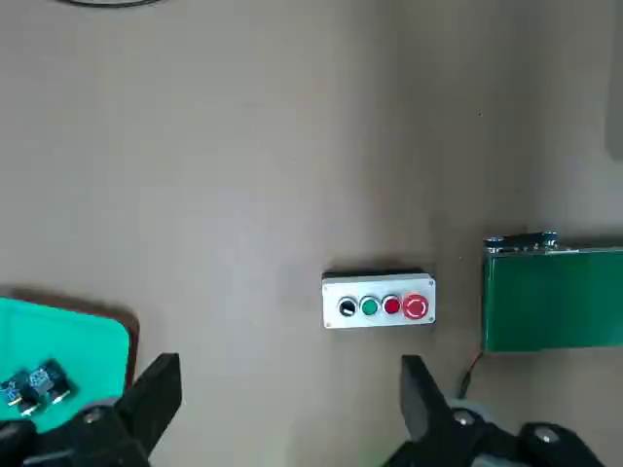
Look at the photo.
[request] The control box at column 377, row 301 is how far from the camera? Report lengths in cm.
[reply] 56.4 centimetres.
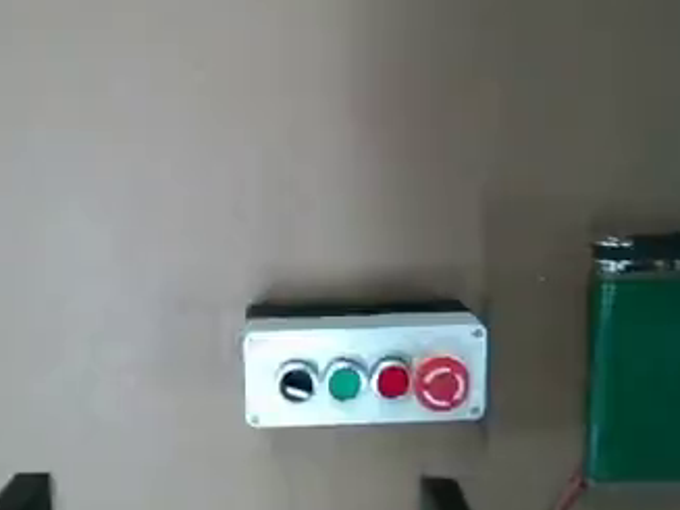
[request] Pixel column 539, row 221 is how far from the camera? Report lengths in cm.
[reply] 62.9 centimetres.
